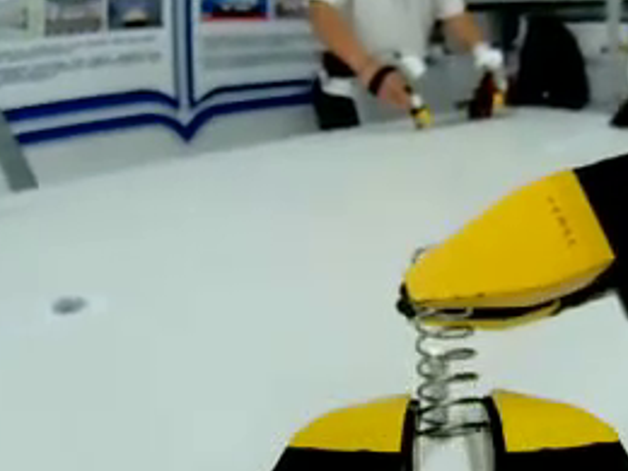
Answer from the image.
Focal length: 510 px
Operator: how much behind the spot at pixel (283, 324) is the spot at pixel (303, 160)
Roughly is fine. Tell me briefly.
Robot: Around 25 in, I think.
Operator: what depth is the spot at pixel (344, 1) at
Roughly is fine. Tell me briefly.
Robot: Somewhere near 56 in.
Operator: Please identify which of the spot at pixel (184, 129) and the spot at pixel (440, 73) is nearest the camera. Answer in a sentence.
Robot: The spot at pixel (440, 73) is nearer.
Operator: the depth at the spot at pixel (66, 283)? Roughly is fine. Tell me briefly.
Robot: Estimated at 20 in.
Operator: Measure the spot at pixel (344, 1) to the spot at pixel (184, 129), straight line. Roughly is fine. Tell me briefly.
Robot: Just about 46 in.
